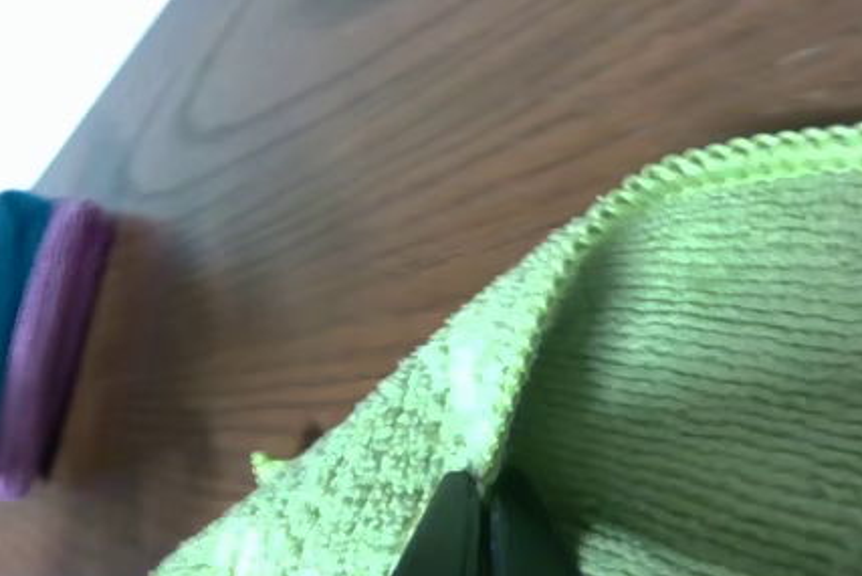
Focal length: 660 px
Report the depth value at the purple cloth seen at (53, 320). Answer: 30.6 cm
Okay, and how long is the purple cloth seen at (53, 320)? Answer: 14.3 cm
